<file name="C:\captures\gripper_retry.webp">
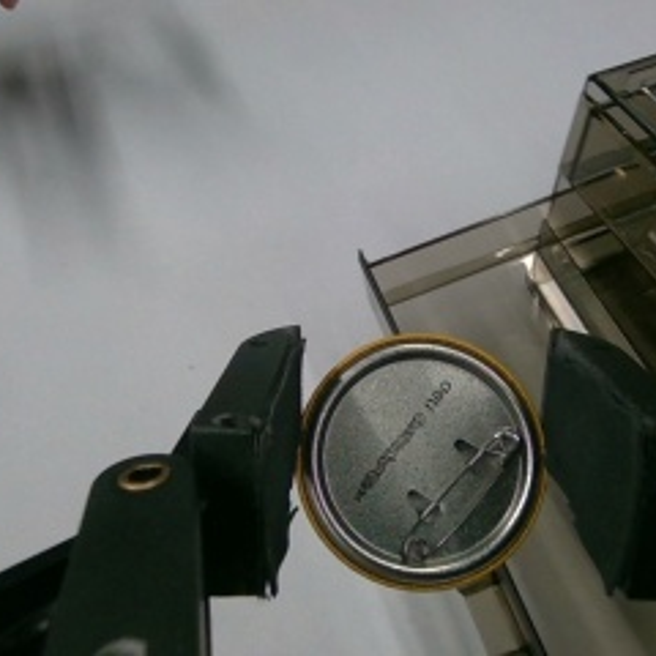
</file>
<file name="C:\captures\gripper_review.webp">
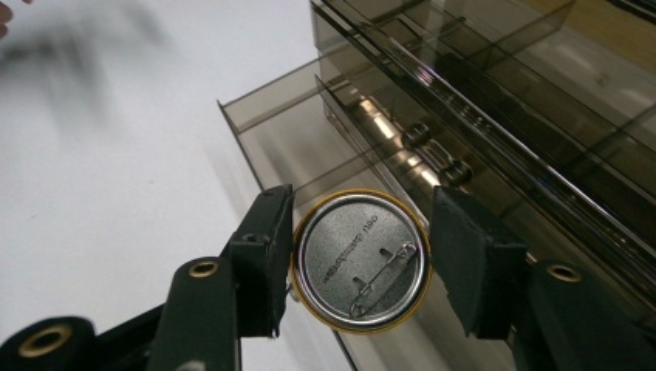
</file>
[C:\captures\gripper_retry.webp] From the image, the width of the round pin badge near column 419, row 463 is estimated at 35 millimeters.
